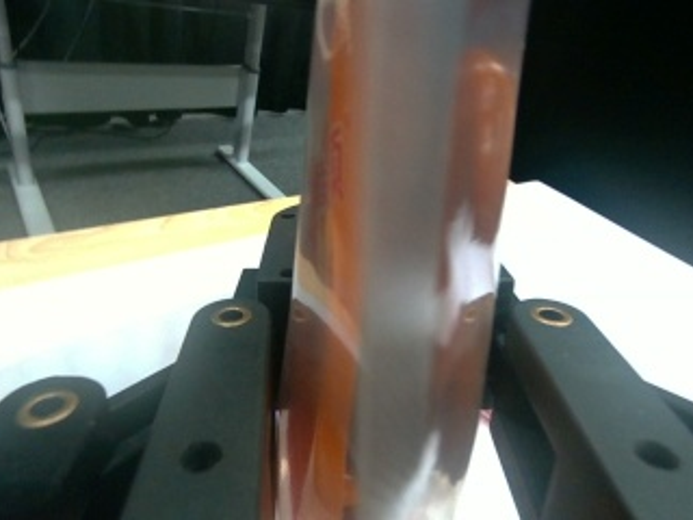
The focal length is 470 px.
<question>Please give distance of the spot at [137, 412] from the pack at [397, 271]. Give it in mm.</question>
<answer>Best guess: 42 millimetres.</answer>
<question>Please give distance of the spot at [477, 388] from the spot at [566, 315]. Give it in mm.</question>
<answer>Best guess: 20 millimetres.</answer>
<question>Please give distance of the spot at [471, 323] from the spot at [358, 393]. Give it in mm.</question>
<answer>Best guess: 20 millimetres.</answer>
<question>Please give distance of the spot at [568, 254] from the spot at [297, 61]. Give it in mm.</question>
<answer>Best guess: 2158 millimetres.</answer>
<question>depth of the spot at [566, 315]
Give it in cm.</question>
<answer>Depth: 8.0 centimetres.</answer>
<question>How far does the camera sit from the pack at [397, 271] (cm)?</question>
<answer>Maybe 6.7 centimetres.</answer>
